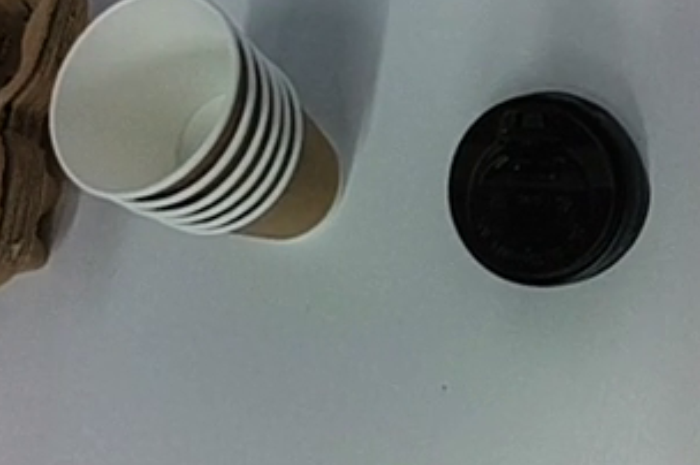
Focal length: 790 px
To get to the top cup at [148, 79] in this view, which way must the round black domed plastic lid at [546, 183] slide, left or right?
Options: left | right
left
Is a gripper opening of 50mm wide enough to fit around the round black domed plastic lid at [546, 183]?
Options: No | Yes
No
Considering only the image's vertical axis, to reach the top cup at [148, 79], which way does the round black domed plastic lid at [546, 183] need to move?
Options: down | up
up
